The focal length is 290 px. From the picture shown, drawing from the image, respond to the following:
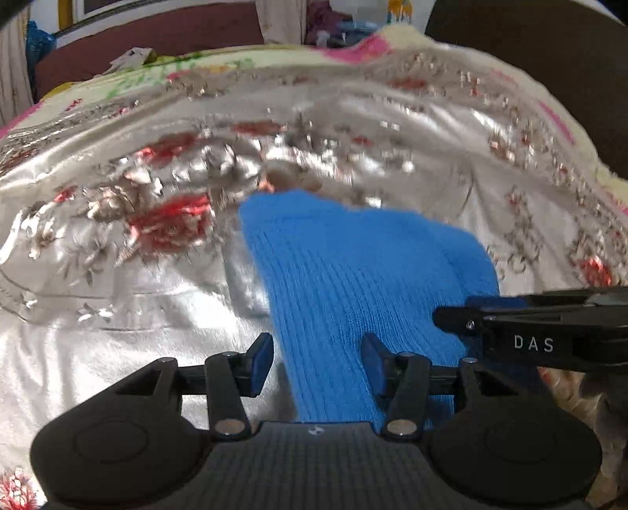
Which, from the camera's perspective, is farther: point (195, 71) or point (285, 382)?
point (195, 71)

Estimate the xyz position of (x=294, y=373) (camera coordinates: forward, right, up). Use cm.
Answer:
(15.4, -1.2, -5.5)

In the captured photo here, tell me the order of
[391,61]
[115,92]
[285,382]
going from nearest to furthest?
[285,382], [115,92], [391,61]

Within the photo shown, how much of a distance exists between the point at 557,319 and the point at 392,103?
53.1cm

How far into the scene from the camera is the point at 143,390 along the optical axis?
7.8 cm

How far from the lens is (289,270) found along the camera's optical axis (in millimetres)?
198

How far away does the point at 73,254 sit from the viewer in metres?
0.219

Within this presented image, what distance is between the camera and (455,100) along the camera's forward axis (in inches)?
20.35

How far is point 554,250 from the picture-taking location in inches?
11.68

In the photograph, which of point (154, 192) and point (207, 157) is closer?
point (154, 192)

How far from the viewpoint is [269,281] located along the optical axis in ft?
0.641

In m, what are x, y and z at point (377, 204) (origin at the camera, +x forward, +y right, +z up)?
(0.303, 0.066, 0.073)

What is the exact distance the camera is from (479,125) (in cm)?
47.4

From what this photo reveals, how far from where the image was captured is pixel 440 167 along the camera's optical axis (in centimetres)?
35.1

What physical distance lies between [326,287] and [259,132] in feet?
0.950

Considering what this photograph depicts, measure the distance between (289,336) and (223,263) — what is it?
0.324ft

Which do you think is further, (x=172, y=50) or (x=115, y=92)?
(x=172, y=50)

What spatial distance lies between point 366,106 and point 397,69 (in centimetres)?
35.6

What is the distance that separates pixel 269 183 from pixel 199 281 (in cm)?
14.4

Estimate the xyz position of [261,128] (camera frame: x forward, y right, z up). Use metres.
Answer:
(0.379, -0.078, 0.207)

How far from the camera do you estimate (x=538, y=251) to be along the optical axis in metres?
0.281

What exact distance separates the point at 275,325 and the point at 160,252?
13.6cm

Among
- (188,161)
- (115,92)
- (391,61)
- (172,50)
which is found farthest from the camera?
(172,50)
